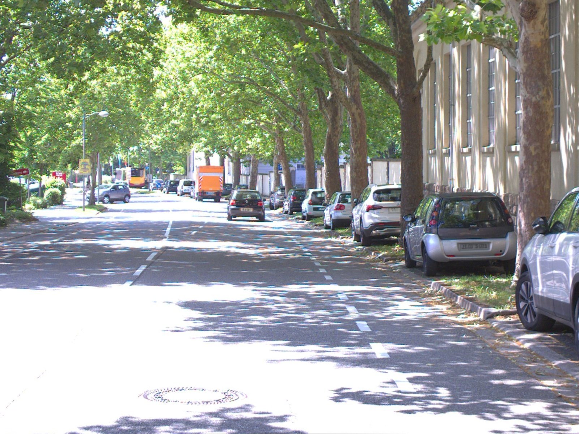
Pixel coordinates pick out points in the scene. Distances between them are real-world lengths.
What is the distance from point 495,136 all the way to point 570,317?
984 inches

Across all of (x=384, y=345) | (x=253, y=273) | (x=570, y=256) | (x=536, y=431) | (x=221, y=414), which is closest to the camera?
(x=536, y=431)

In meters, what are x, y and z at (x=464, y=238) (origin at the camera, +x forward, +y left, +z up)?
(21.56, -3.04, -0.37)

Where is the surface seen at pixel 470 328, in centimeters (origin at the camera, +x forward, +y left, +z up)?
(1396, -204, -125)

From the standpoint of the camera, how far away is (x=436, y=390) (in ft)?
32.2

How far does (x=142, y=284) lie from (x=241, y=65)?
152ft

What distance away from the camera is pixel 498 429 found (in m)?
8.14

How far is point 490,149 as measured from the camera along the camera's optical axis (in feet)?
119

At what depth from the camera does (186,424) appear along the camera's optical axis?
8.28 meters

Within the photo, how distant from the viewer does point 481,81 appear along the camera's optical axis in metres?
39.4

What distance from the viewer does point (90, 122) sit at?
77.1 metres

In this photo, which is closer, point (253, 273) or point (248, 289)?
point (248, 289)

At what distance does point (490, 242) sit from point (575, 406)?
12.4 m

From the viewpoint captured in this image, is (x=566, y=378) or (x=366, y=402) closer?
(x=366, y=402)

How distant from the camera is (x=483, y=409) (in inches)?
347

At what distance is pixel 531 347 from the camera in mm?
12376

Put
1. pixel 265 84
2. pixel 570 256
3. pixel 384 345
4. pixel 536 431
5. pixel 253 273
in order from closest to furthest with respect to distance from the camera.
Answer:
pixel 536 431 < pixel 570 256 < pixel 384 345 < pixel 253 273 < pixel 265 84

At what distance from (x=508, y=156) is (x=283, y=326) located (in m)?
20.5

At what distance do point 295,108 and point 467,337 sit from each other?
52.9m

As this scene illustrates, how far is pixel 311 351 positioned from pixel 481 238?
10195mm

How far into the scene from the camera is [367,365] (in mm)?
11087

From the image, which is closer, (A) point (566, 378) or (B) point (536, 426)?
(B) point (536, 426)

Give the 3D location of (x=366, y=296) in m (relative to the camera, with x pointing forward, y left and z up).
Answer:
(18.33, -1.14, -1.16)
